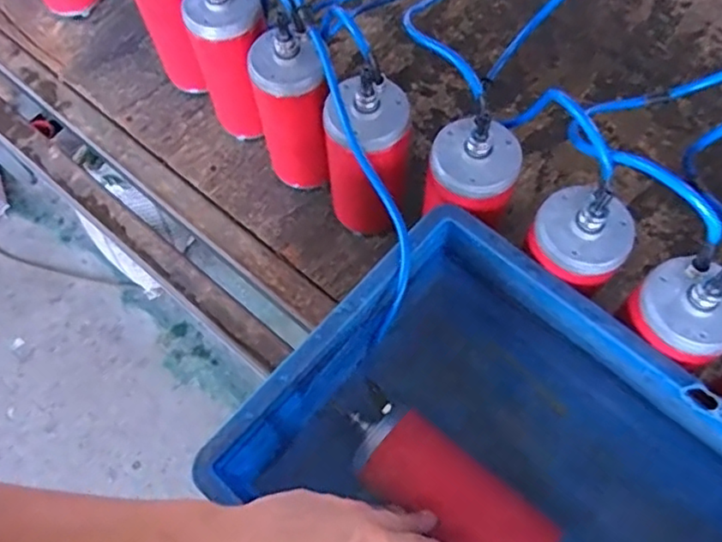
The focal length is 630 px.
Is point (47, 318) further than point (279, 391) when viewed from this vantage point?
Yes

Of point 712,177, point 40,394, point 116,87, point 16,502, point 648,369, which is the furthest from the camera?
point 40,394

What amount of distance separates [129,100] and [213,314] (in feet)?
0.99

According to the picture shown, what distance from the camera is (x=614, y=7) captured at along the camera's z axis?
2.601 ft

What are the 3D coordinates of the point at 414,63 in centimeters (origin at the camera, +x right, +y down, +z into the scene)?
(6.6, -25.5, 77.0)

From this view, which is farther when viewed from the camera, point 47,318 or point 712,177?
point 47,318

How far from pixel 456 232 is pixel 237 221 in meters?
0.28

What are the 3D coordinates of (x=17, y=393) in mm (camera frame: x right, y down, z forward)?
(-778, 277, 1420)

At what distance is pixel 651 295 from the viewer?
0.46 metres

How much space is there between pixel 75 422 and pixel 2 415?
0.16 m

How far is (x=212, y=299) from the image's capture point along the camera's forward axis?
25.45 inches

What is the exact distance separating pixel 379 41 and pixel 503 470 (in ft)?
1.72

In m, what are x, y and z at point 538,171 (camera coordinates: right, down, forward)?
(0.197, -0.111, 0.698)

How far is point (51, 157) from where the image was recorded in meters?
0.73

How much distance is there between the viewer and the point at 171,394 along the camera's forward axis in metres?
1.42

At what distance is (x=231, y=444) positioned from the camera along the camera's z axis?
0.46 m

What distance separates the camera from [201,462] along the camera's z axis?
0.44 meters

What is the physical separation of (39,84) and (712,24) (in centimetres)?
82.9

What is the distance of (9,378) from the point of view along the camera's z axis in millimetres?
1428

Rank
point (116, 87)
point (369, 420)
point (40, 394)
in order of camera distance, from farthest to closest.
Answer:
1. point (40, 394)
2. point (116, 87)
3. point (369, 420)

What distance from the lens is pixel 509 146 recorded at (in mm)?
511

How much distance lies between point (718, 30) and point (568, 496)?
599 mm

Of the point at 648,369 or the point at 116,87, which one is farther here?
the point at 116,87
